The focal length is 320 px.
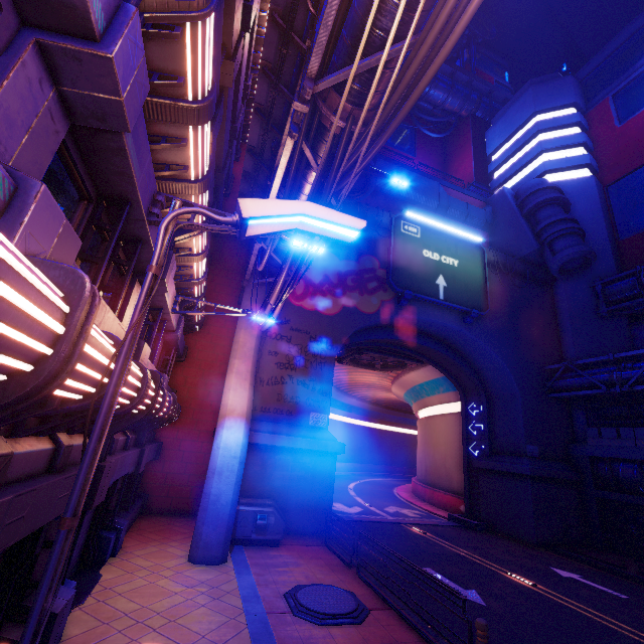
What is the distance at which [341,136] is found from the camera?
24.5 feet

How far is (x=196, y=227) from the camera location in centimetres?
591

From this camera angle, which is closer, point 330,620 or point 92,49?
point 92,49

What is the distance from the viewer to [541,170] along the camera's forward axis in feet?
95.9

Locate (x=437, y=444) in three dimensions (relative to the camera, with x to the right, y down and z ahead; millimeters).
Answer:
(10511, 11153, 29375)

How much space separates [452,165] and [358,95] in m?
40.1

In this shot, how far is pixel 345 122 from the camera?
734cm

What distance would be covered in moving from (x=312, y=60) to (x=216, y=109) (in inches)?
171

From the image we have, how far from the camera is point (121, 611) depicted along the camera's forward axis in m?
6.90

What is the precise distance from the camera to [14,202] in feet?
7.67

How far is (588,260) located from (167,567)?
2804 cm

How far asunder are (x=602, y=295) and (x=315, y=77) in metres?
26.3

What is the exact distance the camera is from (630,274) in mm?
23719

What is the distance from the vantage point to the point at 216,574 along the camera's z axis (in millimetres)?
9234

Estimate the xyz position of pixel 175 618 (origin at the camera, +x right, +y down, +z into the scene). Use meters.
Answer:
(-3.13, 6.33, 6.88)

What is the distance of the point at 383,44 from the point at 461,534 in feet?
74.3

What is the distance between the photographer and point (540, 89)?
32.2 metres

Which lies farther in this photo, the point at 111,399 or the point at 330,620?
the point at 330,620

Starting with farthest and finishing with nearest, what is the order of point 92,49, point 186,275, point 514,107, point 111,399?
point 514,107, point 186,275, point 92,49, point 111,399

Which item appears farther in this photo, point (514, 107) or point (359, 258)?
point (514, 107)

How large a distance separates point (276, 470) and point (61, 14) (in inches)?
588

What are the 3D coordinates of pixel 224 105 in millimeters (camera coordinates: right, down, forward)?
(-3487, -7787, 11562)

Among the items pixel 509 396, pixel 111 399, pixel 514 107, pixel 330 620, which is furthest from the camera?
pixel 514 107
